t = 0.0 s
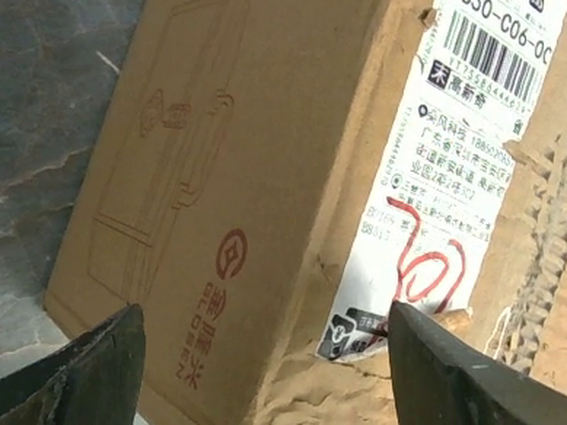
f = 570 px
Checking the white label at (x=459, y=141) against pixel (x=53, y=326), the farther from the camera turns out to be pixel (x=53, y=326).
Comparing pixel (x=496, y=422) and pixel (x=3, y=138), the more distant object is pixel (x=3, y=138).
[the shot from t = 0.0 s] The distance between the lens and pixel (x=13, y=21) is 26 centimetres.
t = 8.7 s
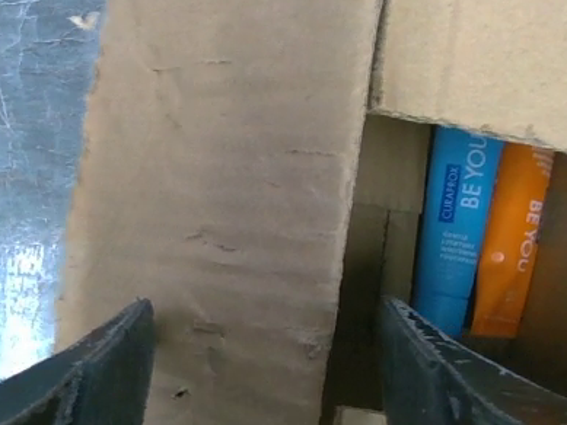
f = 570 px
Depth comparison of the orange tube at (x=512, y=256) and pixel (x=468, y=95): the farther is the orange tube at (x=512, y=256).
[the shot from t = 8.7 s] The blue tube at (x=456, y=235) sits 31 centimetres from the camera.
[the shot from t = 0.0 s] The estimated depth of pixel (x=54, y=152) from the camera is 28 centimetres.
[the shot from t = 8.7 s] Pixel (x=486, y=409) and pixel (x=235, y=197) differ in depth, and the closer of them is pixel (x=486, y=409).
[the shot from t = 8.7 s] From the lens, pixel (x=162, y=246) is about 14 centimetres away.
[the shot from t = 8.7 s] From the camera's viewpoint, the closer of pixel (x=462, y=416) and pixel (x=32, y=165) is pixel (x=462, y=416).
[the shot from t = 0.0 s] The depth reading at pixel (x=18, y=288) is 28 centimetres.
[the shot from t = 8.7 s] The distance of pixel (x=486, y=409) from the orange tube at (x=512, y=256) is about 24 centimetres.
